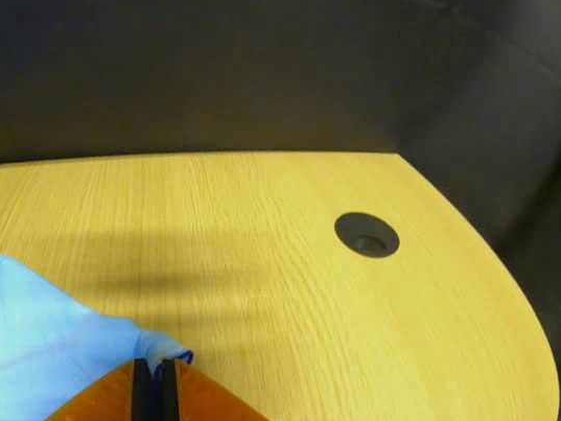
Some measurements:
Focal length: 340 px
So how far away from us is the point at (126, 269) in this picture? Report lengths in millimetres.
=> Roughly 186 millimetres from the viewpoint.
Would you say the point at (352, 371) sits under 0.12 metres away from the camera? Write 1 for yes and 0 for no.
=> 0
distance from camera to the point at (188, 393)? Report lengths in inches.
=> Close to 3.8 inches.
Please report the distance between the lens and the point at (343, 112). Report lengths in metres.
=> Estimated at 0.308 metres.
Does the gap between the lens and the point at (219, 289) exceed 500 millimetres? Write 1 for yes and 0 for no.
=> 0
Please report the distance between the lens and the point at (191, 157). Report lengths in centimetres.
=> Depth: 29.0 centimetres.
